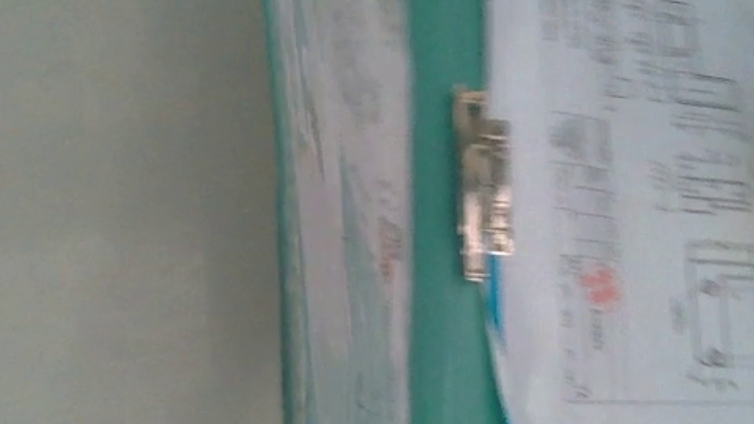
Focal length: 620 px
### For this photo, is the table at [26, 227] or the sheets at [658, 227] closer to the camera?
table

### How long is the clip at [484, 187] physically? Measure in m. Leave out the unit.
0.096

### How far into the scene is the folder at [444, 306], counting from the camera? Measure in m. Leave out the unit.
0.288

